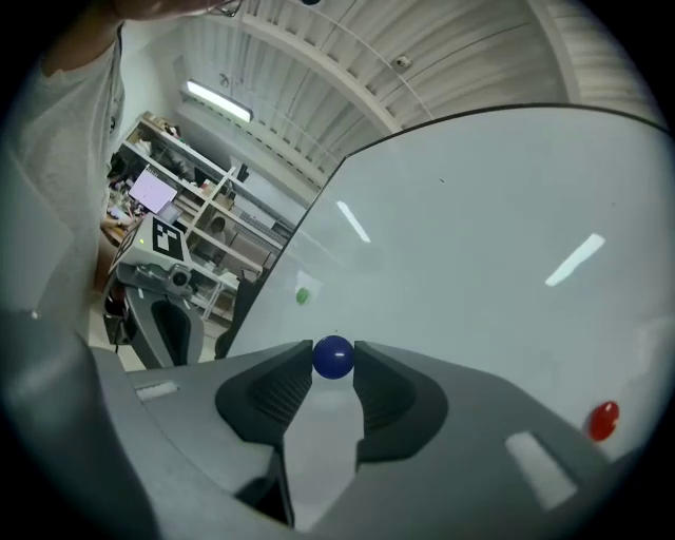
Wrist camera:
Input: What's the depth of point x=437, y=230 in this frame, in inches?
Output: 7.3 inches, roughly.
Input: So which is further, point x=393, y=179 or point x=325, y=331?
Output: It's point x=393, y=179.
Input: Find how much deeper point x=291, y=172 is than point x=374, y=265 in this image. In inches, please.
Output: About 93.7 inches further away.
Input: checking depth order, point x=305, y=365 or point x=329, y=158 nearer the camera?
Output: The nearer one is point x=305, y=365.
